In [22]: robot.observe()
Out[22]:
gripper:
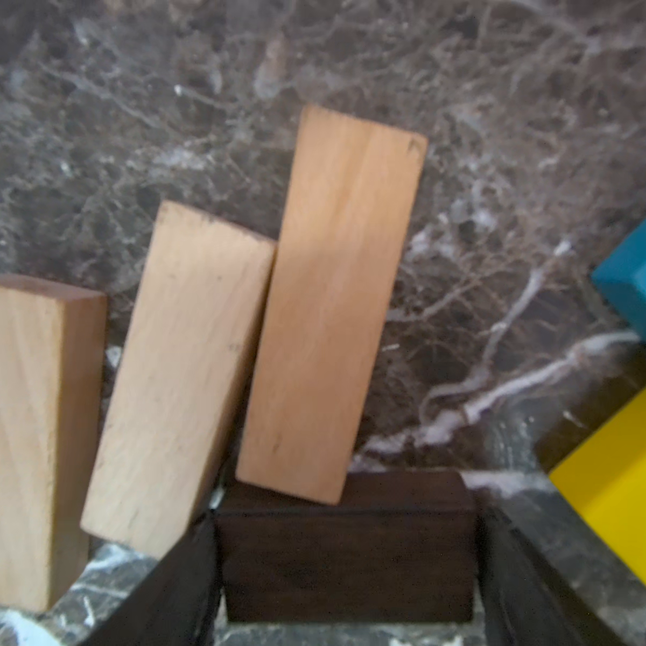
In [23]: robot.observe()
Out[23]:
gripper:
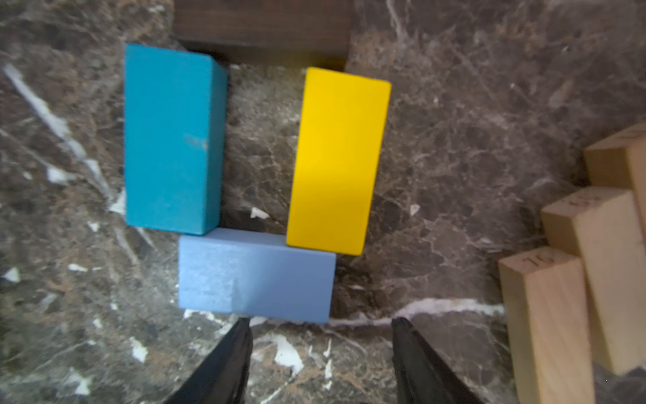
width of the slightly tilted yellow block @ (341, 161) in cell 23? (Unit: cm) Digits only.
3.0
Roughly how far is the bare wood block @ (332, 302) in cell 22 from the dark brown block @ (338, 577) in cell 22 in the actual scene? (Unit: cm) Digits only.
5.9
